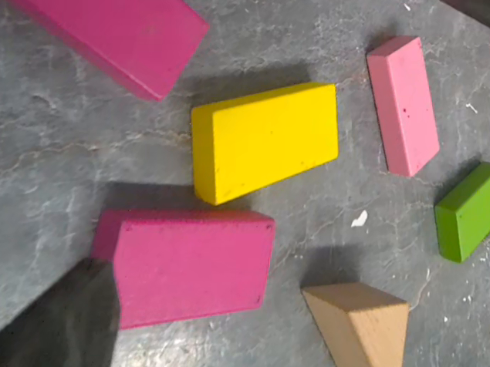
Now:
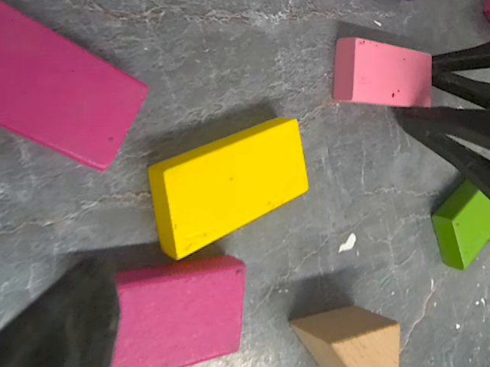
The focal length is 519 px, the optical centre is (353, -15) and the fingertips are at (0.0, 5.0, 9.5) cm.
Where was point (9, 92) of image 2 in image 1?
[80, 2]
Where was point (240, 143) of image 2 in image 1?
[281, 98]
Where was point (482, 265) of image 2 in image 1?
[473, 263]
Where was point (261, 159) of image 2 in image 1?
[298, 117]
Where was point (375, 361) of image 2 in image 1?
[385, 337]
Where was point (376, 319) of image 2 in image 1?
[386, 296]
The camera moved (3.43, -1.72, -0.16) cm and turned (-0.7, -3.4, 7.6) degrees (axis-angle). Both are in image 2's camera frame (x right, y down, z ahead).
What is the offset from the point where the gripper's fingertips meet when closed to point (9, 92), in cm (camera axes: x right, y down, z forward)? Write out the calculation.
Same point in image 1: (80, 2)
Lens distortion: small
With the camera's turn undone = (80, 2) rotated by (0.7, 3.4, -7.6) degrees = (122, 28)
Disparity in x = 122 - 9 = 113 px
Pixels from centre = 122 - 353 = -231 px
Depth = (focal length × move right - pixels from centre × move ahead) / disparity = (519 × 3.43 - (-231) × (-0.16)) / 113 = (1780.17 - 36.96) / 113 = 1743.21 / 113 = 15.4 cm
Right of the camera ≈ -10.2 cm
Down from the camera ≈ 3.0 cm
From the fingertips = (right, down, depth) - fingertips = (-10.2, 3.0, 15.4) - (0.0, 5.0, 9.5) = (-10.2, -2.0, 5.9) cm
Would closing now pinch that exact spot? no
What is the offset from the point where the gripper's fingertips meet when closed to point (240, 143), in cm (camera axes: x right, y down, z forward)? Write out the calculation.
Same point in image 1: (281, 98)
Lens distortion: small
With the camera's turn undone = (281, 98) rotated by (0.7, 3.4, -7.6) degrees = (327, 97)
Disparity in x = 327 - 240 = 87 px
Pixels from centre = 327 - 353 = -26 px
Depth = (focal length × move right - pixels from centre × move ahead) / disparity = (519 × 3.43 - (-26) × (-0.16)) / 87 = (1780.17 - 4.16) / 87 = 1776.01 / 87 = 20.4 cm
Right of the camera ≈ -4.5 cm
Down from the camera ≈ 5.9 cm
From the fingertips = (right, down, depth) - fingertips = (-4.5, 5.9, 20.4) - (0.0, 5.0, 9.5) = (-4.5, 0.9, 10.9) cm
Would closing now pinch that exact spot? no
